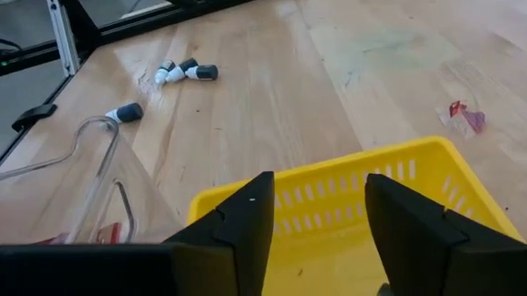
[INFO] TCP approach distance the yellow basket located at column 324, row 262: 5 centimetres.
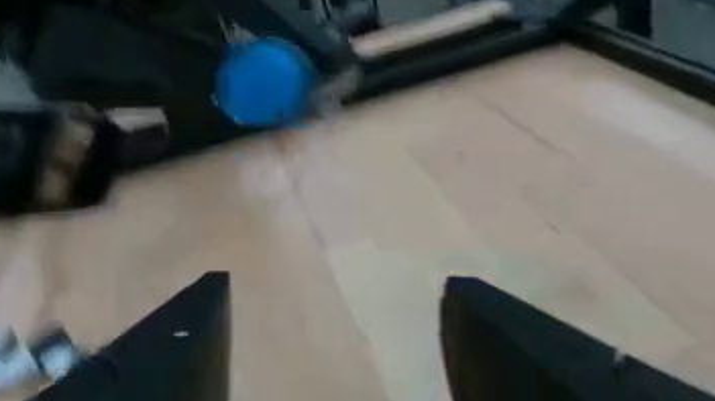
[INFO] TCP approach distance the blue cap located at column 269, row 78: 6 centimetres.
